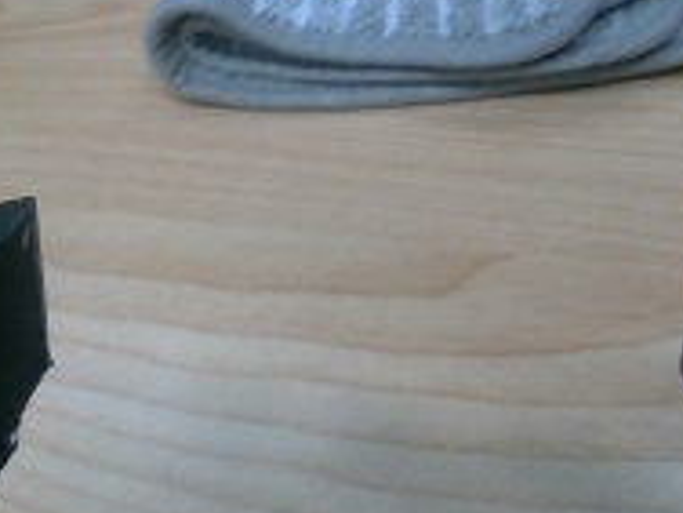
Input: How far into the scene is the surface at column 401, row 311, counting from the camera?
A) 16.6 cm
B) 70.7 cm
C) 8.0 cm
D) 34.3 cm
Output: A)
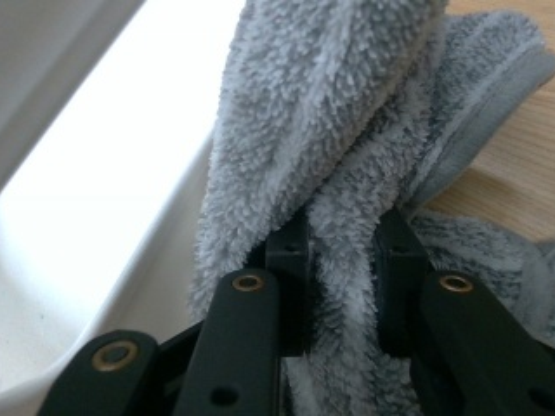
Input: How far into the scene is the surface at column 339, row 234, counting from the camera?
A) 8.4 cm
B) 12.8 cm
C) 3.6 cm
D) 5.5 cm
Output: A)
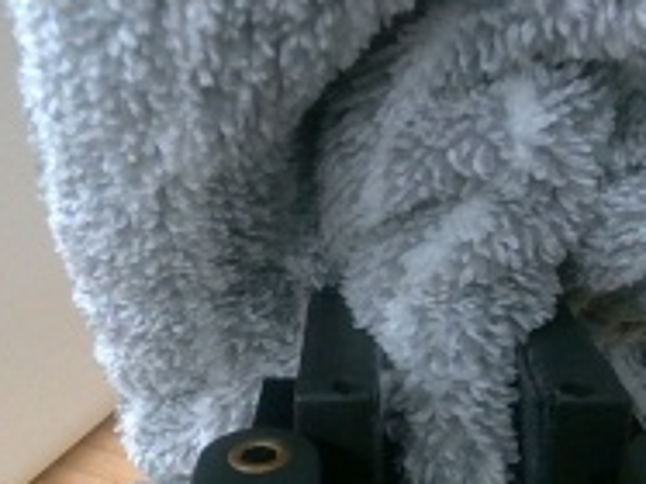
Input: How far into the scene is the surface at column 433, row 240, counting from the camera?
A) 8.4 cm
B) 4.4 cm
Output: A)
